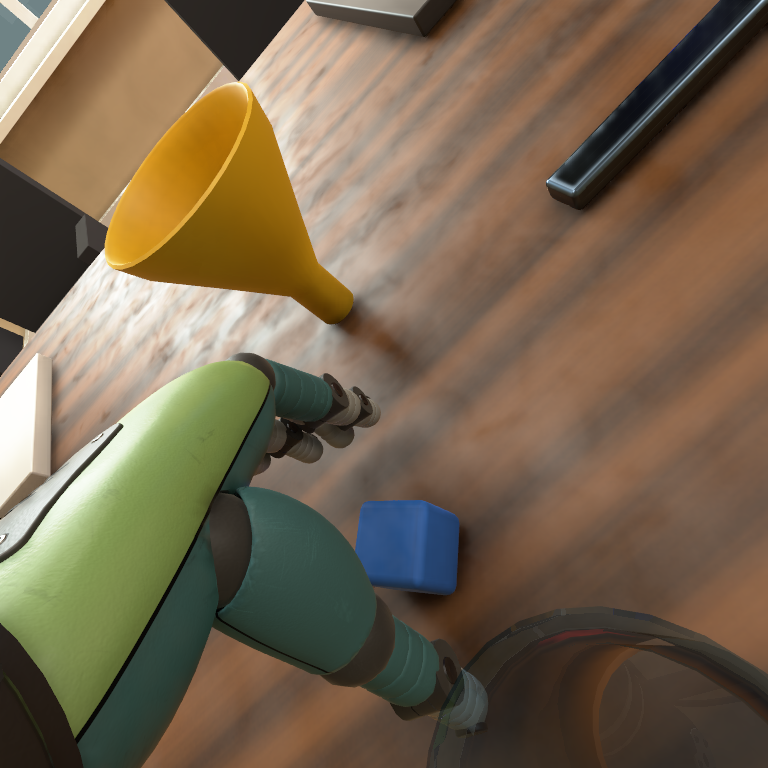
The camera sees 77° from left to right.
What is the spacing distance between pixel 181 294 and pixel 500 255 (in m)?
0.323

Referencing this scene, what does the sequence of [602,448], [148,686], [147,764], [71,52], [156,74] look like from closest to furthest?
[148,686], [602,448], [147,764], [71,52], [156,74]

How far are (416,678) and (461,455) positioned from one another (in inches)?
4.12

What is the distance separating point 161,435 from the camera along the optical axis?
9.7 centimetres

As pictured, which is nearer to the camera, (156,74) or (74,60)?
(74,60)

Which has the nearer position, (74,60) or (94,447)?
(94,447)

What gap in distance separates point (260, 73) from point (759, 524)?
652mm

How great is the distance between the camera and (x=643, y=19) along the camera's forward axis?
0.259m

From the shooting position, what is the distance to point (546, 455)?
194 millimetres

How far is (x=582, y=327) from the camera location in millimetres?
207

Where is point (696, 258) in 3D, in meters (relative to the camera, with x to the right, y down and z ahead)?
(0.124, -0.050, 0.191)

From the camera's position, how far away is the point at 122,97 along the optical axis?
9.314 ft

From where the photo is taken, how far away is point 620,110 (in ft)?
0.742

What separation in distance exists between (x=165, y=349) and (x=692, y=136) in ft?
1.311

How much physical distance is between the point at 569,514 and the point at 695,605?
0.149 ft

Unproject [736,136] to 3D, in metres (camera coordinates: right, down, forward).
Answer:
(0.148, -0.104, 0.202)

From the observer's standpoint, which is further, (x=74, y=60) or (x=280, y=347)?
(x=74, y=60)

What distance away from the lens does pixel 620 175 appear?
227 mm

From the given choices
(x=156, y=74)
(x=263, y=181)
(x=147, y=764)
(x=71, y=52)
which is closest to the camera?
(x=263, y=181)

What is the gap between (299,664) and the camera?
4.14 inches

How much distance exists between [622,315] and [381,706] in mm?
185

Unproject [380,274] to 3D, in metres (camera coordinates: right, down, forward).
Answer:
(-0.002, -0.068, 0.299)

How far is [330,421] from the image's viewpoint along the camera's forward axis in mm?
189
